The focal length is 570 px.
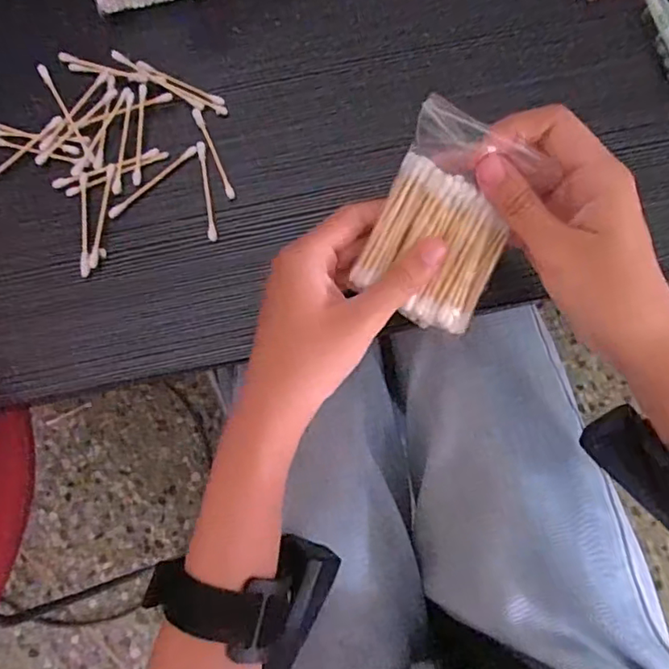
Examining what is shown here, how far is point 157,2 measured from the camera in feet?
1.296

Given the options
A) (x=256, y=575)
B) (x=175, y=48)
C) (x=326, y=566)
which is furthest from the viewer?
(x=175, y=48)

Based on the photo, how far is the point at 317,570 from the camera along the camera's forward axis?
0.314m

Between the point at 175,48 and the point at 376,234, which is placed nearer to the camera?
the point at 376,234

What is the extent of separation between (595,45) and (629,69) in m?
0.029

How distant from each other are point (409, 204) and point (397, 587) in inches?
9.55

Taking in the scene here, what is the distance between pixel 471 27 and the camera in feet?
1.324

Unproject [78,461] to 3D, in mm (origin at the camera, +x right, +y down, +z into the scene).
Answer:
(-374, 186, 828)

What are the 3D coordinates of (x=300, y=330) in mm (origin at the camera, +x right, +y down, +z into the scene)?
(-16, -2, 268)

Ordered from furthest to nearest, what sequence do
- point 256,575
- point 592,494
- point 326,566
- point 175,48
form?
point 175,48
point 592,494
point 326,566
point 256,575

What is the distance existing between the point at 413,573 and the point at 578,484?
0.121m

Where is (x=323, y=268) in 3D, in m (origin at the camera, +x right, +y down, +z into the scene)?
(-0.005, -0.032, 0.275)

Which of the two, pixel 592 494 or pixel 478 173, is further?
pixel 592 494

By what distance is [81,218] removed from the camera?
355 mm

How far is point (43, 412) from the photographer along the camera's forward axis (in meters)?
0.831

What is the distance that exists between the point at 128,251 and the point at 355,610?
0.266m

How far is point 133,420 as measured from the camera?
832 millimetres

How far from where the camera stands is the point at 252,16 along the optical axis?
40.1 centimetres

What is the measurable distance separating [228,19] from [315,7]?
0.205 feet

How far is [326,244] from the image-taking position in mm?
278

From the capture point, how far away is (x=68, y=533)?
0.809 metres

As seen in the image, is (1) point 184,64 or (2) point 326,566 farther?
(1) point 184,64

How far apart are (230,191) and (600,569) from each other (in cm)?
32.6
